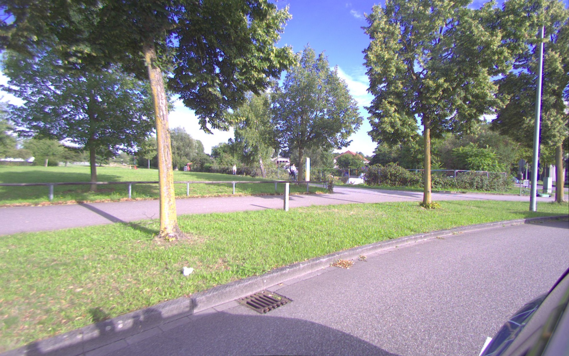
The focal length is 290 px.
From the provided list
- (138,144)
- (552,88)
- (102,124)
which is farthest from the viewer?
(552,88)

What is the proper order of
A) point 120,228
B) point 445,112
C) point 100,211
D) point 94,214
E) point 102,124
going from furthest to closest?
1. point 445,112
2. point 102,124
3. point 100,211
4. point 94,214
5. point 120,228

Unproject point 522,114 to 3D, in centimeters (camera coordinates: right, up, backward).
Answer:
(1405, 333, -1709)

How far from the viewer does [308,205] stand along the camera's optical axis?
11.6m

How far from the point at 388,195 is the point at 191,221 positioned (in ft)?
41.7

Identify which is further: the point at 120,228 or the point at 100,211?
the point at 100,211

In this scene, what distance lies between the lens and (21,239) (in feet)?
17.6

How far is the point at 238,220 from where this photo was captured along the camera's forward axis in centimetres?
775

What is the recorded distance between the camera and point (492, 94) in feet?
36.8

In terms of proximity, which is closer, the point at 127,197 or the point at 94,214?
the point at 94,214

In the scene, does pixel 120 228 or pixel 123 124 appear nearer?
pixel 120 228

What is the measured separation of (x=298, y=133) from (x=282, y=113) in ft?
6.69

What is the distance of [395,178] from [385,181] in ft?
3.36

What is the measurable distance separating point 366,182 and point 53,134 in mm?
24385

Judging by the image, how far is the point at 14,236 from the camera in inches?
217

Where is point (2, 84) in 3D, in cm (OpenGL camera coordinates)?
(-884, 275, -934)

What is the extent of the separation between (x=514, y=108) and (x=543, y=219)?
881 centimetres

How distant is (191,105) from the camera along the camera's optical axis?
7.77 meters

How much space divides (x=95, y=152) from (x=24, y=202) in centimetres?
321

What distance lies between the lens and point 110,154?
11.6m

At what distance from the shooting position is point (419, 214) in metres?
9.97

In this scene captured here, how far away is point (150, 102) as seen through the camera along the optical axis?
11.3m

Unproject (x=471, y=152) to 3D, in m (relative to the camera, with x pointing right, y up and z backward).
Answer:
(20.06, 2.20, -30.90)
